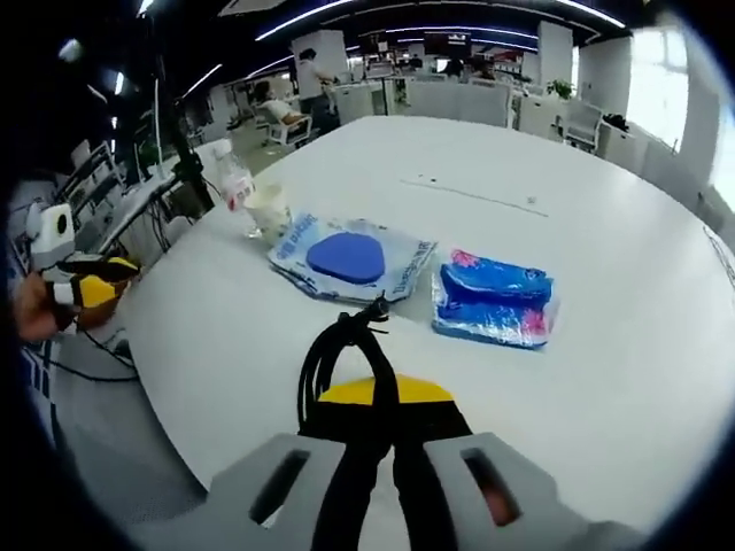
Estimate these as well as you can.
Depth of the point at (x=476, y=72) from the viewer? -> 178.8 centimeters from the camera.
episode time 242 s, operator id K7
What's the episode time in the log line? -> 242 s
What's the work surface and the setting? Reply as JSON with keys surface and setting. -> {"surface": "white table", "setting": "office"}
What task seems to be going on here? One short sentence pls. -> Someone seems to be using hand-held grippers to handle packaged items on a table.
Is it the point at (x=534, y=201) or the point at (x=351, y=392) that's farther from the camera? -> The point at (x=534, y=201), it's more distant.
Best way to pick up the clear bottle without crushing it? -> Grip the sides gently
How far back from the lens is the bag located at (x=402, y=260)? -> Depth: 29.0 centimeters.
